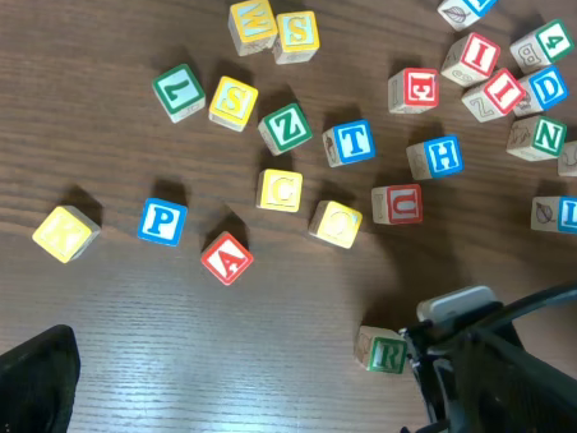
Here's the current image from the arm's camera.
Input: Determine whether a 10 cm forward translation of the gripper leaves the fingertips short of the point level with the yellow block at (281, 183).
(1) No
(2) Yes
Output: (2)
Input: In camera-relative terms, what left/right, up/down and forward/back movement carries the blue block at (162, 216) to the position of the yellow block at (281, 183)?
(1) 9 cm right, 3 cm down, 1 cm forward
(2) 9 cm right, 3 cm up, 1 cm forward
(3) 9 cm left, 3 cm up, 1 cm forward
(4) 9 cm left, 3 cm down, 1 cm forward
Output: (2)
